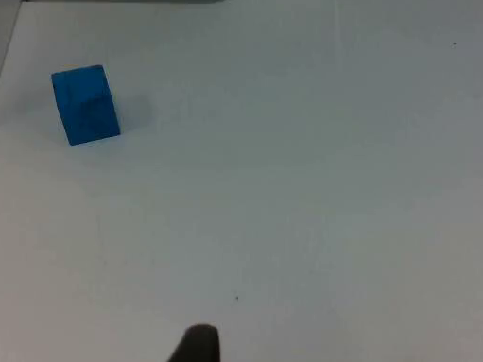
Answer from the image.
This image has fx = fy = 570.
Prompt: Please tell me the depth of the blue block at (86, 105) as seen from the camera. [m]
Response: 0.522

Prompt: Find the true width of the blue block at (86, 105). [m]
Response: 0.049

